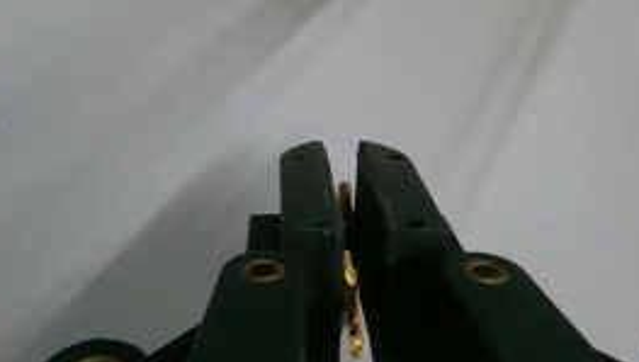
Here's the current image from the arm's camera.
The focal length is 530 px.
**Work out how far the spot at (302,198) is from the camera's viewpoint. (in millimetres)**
~89 millimetres.

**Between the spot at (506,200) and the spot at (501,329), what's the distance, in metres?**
~0.107 metres.

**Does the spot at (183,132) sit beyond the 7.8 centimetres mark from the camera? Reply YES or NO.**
YES.

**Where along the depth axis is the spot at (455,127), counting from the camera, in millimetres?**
~168 millimetres.

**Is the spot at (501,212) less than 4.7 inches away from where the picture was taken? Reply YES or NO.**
NO.

